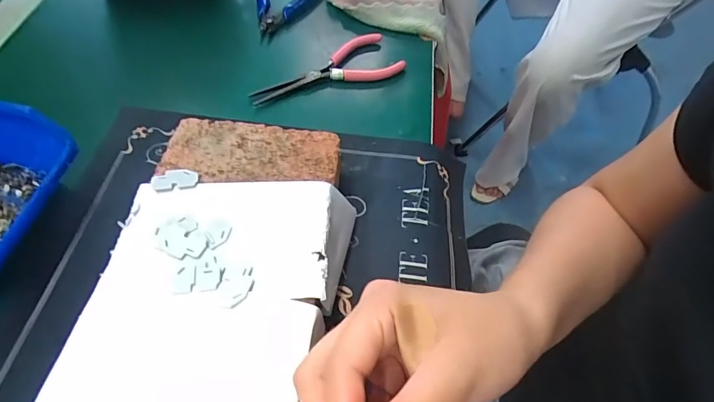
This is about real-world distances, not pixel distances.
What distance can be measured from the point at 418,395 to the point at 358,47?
0.339m

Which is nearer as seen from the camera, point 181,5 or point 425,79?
point 425,79

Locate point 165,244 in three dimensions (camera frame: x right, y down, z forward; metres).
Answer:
(-0.103, 0.023, 0.222)

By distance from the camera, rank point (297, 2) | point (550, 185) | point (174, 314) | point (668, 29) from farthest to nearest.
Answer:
1. point (550, 185)
2. point (668, 29)
3. point (297, 2)
4. point (174, 314)

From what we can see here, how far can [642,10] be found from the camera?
851 millimetres

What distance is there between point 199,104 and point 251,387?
0.471m

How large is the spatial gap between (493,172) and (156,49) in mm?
913

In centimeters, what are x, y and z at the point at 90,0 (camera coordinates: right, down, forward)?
(-28.9, -21.8, 44.5)

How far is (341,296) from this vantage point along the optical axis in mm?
265

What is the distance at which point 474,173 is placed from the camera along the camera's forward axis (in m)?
1.339

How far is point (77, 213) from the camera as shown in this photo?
29.6cm

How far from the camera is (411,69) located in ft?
1.302

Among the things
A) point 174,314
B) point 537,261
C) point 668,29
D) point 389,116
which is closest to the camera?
point 174,314

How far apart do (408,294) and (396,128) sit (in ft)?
0.638

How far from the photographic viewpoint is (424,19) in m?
0.425

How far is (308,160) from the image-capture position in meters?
0.264

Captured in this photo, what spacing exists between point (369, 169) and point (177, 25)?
1.081 feet

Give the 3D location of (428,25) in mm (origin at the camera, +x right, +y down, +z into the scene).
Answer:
(74, -180, 422)

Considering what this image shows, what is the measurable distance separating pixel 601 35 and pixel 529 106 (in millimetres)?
187

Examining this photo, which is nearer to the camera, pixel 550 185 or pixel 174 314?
pixel 174 314

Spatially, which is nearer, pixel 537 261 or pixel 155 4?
pixel 537 261

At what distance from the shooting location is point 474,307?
182 mm

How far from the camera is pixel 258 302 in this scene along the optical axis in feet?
0.689
